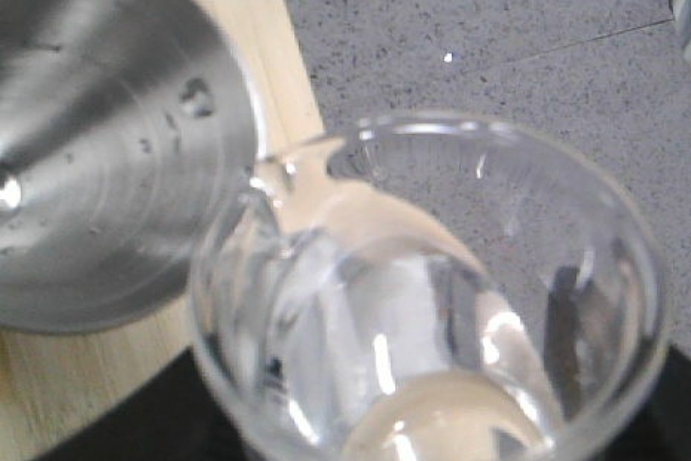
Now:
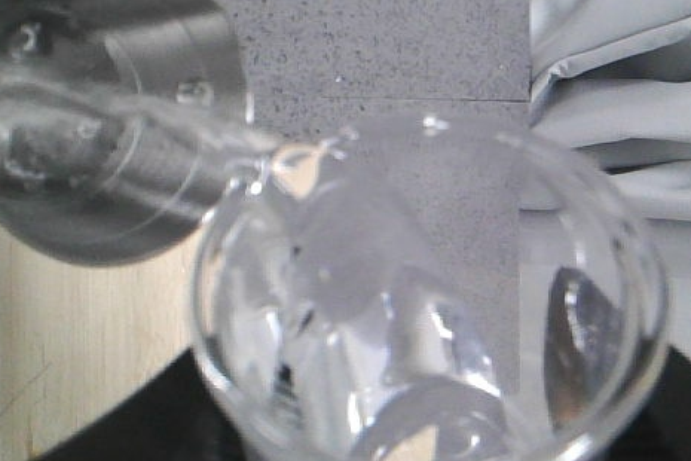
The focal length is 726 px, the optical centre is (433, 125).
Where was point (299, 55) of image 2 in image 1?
[399, 45]
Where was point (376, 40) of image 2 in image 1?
[478, 5]
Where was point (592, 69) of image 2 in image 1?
out of view
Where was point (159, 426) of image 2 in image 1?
on the gripper
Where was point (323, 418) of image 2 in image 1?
moved
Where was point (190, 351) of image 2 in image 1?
on the gripper
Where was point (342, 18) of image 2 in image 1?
out of view
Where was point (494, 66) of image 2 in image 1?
out of view
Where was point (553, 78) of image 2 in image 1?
out of view
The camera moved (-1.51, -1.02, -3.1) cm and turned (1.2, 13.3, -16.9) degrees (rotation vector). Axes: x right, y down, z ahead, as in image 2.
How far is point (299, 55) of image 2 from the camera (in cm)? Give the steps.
Same point in image 1: (399, 45)
Lens distortion: small
Without the rotation = (399, 45) rotated by (-1.2, -13.3, 16.9) degrees = (252, 26)
Disparity in x = 252 - 299 = -47 px
Pixels from centre = 252 - 433 = -181 px
Depth = (focal length * move right - pixels from centre * move ahead) / disparity = (726 * (-1.51) - (-181) * (-3.1)) / (-47) = (-1096.26 - 561.1) / (-47) = -1657.36 / (-47) = 35.3 cm
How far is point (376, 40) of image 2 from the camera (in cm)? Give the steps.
Same point in image 1: (478, 5)
Lens distortion: small
Without the rotation = (478, 5) rotated by (-1.2, -13.3, 16.9) degrees = (342, 13)
Disparity in x = 342 - 376 = -34 px
Pixels from centre = 342 - 433 = -91 px
Depth = (focal length * move right - pixels from centre * move ahead) / disparity = (726 * (-1.51) - (-91) * (-3.1)) / (-34) = (-1096.26 - 282.1) / (-34) = -1378.36 / (-34) = 40.5 cm
